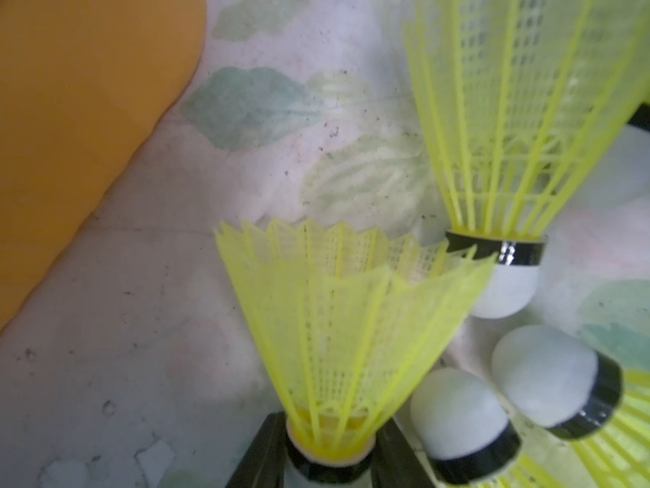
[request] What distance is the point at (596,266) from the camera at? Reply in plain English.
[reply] The distance between the lens and the point at (596,266) is 93mm.
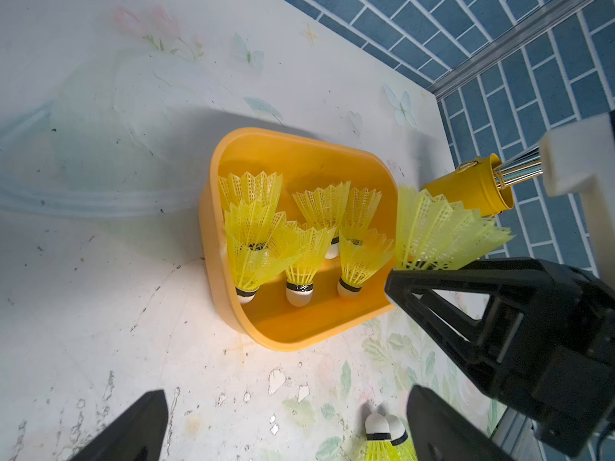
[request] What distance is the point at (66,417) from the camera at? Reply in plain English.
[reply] The distance between the lens and the point at (66,417) is 140mm.
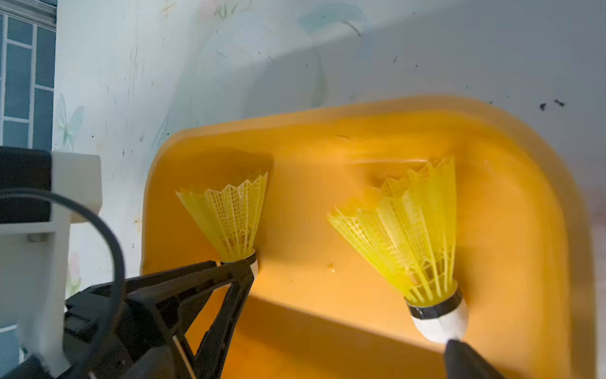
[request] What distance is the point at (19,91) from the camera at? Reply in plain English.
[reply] The distance between the lens and the point at (19,91) is 567mm.
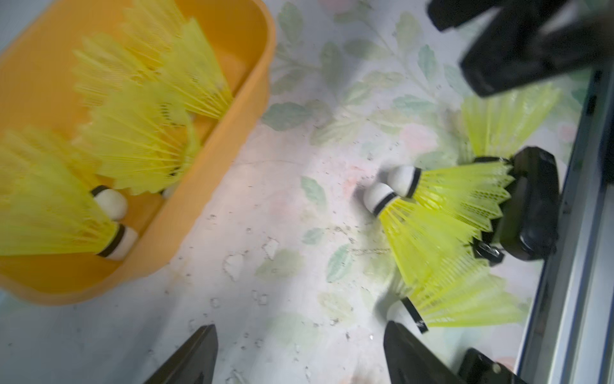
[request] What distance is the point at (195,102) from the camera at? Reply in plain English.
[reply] The distance between the lens and the point at (195,102) is 181mm.
